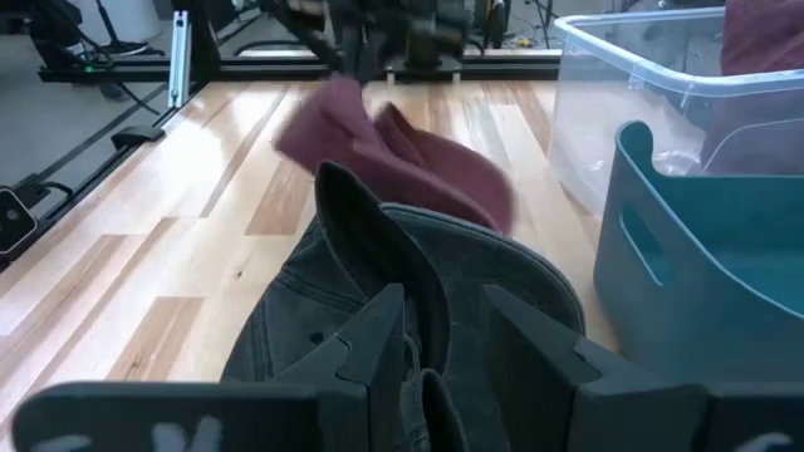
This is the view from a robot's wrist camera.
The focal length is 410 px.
> How far must the arm move sideways so the gripper is aligned with the teal bin at (704, 251)?
A) right 117mm B) left 117mm
A) right 117mm
> How deep is the teal bin at (704, 251) relative to the fingertips, in the gripper's pointing direction?
A) 63mm B) 134mm
A) 63mm
